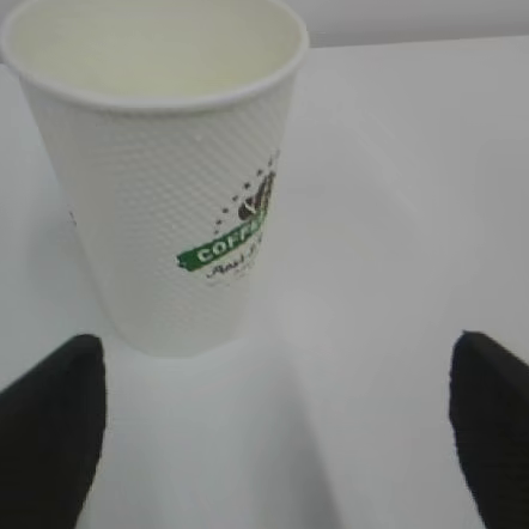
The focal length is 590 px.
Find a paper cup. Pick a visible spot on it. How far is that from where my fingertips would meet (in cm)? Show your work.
Where the fingertips would meet: pixel (279, 377), depth ≈ 12.0 cm
Paper cup: pixel (157, 79), depth ≈ 22.0 cm
Ahead = object depth - fingertip depth = 22.0 - 12.0 = 10.0 cm
Right of the fingertips ≈ -4.4 cm
Down from the fingertips ≈ -8.5 cm
Straight-line distance = √(ahead² + right² + down²) = √(10.0² + (-4.4)² + (-8.5)²) = 13.8 cm
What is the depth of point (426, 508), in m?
0.186
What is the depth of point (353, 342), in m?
0.234
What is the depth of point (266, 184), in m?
0.184
